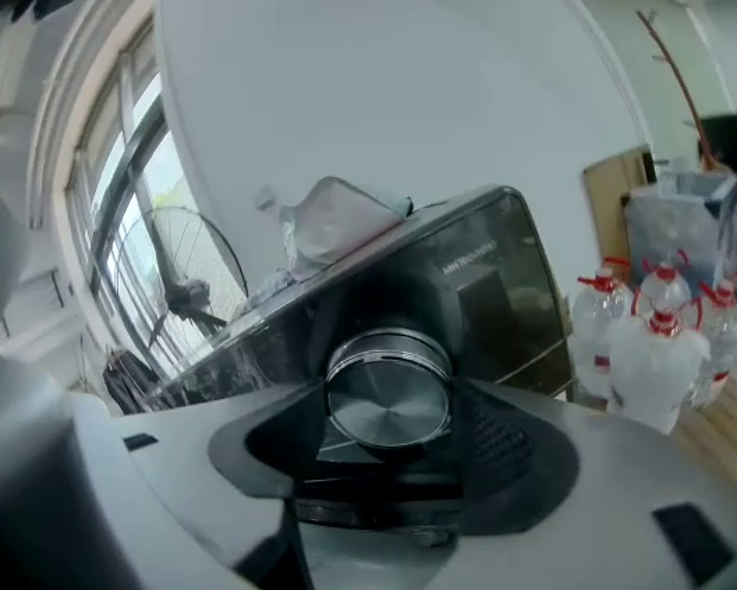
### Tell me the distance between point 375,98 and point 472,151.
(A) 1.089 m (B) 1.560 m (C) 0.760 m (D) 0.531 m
D

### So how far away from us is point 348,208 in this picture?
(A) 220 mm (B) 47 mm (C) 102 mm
A

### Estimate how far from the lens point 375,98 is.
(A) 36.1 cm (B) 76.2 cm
B

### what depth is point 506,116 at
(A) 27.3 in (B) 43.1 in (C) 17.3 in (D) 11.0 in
A

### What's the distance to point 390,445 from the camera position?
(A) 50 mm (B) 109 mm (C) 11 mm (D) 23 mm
B

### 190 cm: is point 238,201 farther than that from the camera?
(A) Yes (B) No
B

